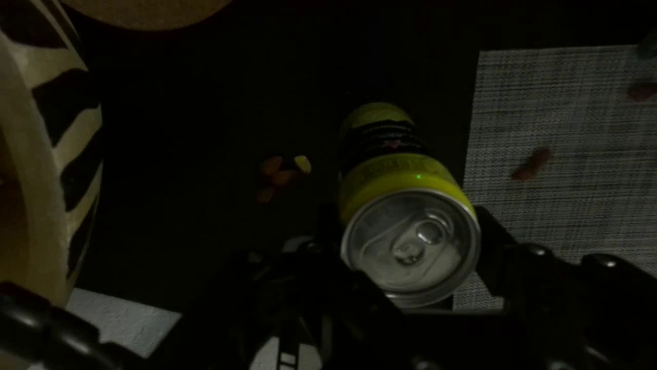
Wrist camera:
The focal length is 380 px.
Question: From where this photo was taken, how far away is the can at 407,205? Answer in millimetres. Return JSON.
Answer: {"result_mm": 140}

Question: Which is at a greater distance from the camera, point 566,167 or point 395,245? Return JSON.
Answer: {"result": "point 566,167"}

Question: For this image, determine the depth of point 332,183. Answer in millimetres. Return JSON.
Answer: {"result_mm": 296}

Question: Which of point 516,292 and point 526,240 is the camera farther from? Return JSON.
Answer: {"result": "point 526,240"}

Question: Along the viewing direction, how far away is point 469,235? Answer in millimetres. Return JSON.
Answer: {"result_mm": 143}

